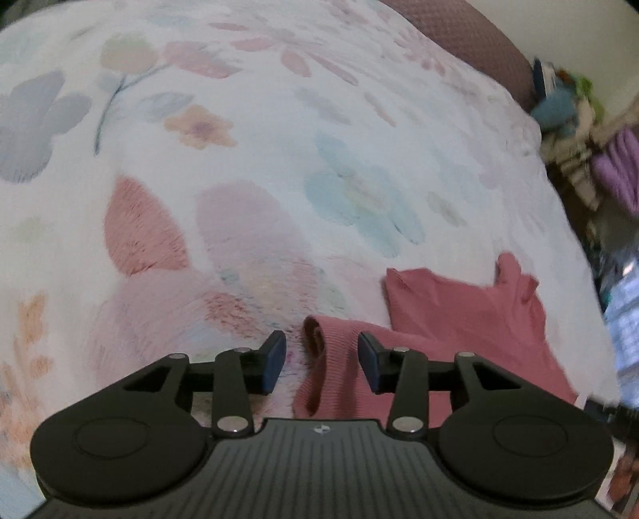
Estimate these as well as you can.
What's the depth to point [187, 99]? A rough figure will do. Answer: It's about 25 centimeters away.
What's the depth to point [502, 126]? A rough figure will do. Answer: It's about 106 centimeters away.
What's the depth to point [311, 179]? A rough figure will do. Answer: It's about 28 centimeters away.
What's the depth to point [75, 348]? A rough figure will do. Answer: It's about 11 centimeters away.
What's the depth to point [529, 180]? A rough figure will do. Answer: It's about 89 centimeters away.
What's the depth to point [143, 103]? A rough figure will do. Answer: It's about 22 centimeters away.
